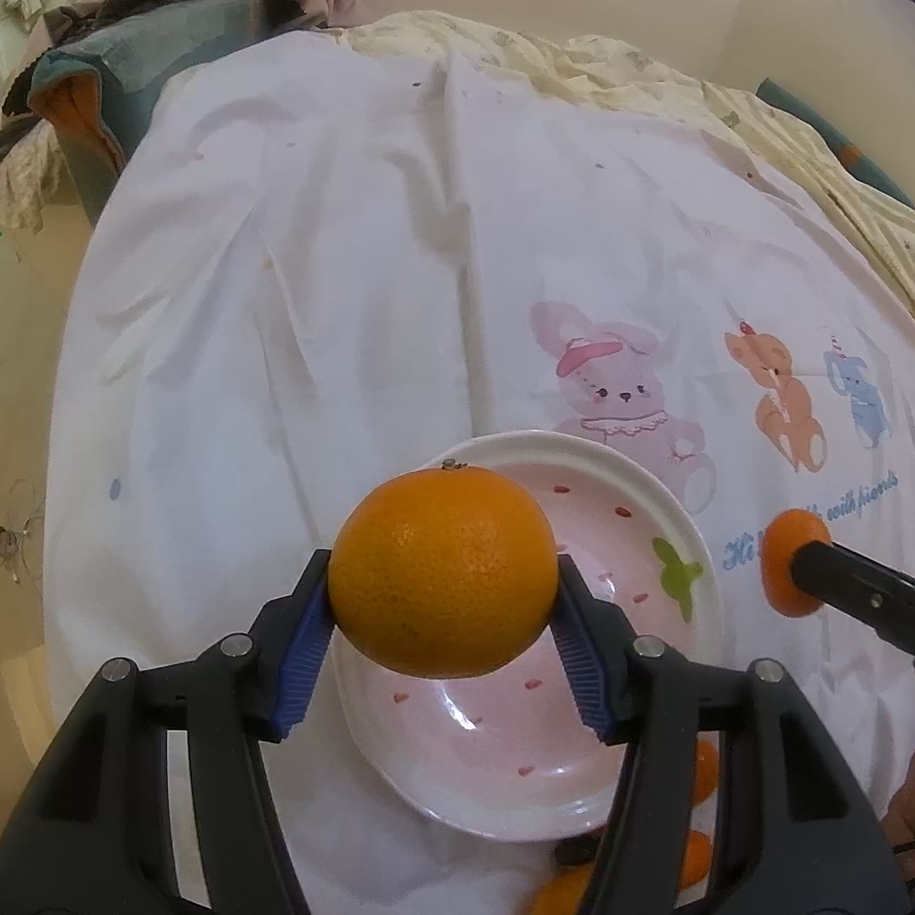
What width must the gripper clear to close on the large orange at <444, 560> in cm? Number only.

5.6

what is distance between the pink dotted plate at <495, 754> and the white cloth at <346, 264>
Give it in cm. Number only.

29.0

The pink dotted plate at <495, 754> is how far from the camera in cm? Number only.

16.3

